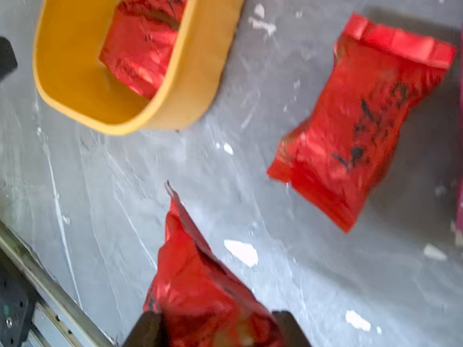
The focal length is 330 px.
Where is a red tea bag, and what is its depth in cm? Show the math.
Pixel: (140, 40)
Endpoints: (121, 82), (151, 20)
Span in the image = sqrt((151 - 121)^2 + (82 - 20)^2) = 69 px
True span ≈ 5.2 cm
Distance from the camera = focal length * true span / span in the image = 330 * 5.2 / 69 = 24.9 cm
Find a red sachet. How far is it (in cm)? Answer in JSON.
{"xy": [392, 65], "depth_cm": 16.2}
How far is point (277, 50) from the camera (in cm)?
22.6
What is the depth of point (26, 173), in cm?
38.8
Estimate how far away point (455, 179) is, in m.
0.16
